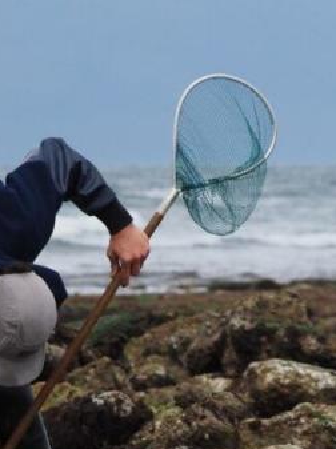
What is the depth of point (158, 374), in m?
26.016
